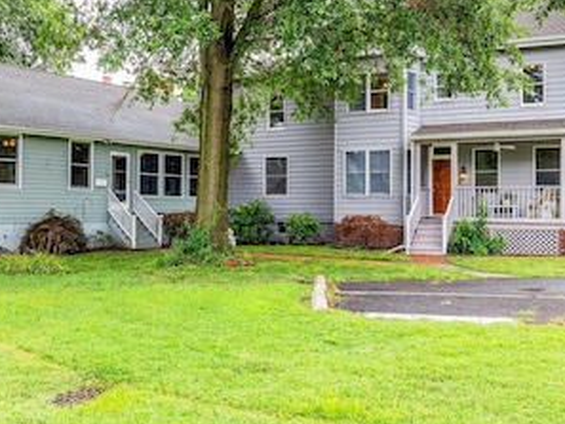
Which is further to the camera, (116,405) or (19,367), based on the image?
(19,367)

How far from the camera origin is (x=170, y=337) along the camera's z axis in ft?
19.9

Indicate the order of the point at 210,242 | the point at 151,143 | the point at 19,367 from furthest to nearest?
the point at 151,143
the point at 210,242
the point at 19,367

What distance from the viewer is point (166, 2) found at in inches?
403

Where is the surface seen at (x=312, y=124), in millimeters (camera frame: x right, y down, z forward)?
(1001, -3020, 21259)

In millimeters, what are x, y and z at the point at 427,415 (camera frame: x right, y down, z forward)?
(897, 1277, 3919)

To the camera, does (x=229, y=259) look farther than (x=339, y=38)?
Yes

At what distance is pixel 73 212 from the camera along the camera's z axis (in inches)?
730

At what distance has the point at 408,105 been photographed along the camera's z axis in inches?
767

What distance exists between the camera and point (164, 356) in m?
5.31

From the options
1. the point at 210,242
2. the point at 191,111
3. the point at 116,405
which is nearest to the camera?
the point at 116,405

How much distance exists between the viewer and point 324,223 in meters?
21.0

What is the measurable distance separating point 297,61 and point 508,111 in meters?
9.56

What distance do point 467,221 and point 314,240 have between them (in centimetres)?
506

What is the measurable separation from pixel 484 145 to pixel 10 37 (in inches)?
705

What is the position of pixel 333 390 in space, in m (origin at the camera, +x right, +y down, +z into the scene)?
(0.35, 1.27, 4.38)

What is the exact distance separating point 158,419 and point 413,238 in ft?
49.3

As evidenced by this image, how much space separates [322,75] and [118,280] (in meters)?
5.14

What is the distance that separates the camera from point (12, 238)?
16970mm

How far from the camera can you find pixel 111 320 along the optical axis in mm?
6936

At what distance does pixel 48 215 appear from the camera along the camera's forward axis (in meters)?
17.5

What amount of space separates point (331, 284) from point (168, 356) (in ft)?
19.4

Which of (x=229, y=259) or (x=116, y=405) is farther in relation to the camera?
(x=229, y=259)
